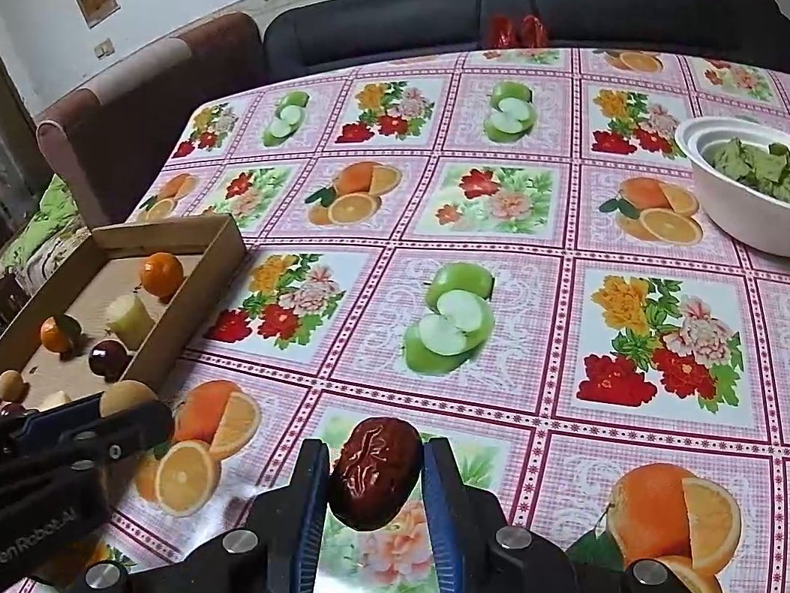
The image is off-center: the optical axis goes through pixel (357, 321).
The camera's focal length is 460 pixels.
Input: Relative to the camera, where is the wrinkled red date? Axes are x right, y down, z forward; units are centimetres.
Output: 0.2, 3.3, 11.2
